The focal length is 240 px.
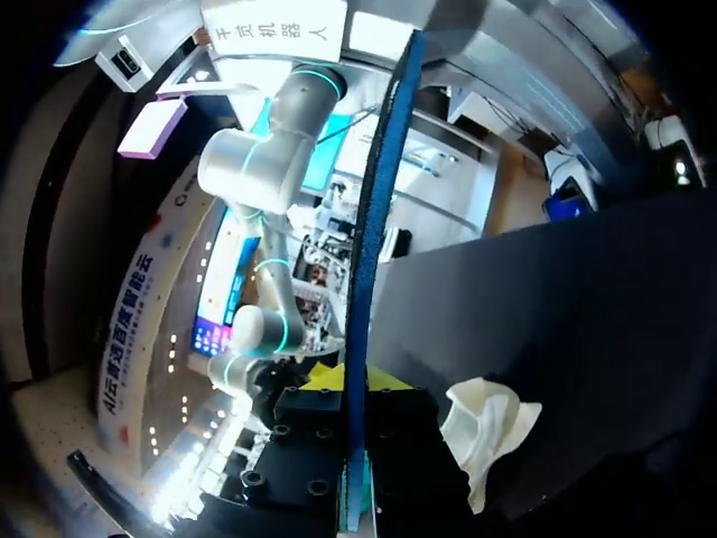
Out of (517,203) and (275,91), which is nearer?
(275,91)

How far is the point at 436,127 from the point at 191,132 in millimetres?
5266

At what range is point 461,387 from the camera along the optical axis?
220 millimetres

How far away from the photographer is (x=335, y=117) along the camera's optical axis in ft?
4.45

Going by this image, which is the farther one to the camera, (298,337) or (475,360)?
(298,337)

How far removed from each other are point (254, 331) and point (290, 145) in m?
0.36

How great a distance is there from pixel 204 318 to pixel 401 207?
5.90 metres

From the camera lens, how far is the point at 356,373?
0.255ft

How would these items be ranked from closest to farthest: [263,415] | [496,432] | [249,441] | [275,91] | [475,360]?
[496,432] → [263,415] → [475,360] → [275,91] → [249,441]

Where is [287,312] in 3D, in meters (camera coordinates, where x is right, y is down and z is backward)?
(-0.166, 0.090, -0.545)

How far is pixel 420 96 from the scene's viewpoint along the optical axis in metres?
1.41

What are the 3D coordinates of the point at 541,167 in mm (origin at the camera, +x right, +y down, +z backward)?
(1165, -674, -1041)

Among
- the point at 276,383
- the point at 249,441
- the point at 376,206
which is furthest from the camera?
the point at 249,441

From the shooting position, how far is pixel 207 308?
225.15 inches

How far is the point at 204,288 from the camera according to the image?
568.6cm

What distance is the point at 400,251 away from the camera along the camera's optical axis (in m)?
3.23

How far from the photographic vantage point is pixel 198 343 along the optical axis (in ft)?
18.29

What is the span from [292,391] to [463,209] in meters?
2.15

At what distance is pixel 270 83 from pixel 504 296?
64.4cm

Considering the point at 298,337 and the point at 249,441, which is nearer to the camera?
the point at 298,337

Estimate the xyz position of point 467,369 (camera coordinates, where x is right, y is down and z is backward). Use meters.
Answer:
(0.199, 0.170, -0.370)

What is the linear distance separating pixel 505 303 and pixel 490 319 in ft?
0.14

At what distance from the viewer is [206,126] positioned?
3.69m
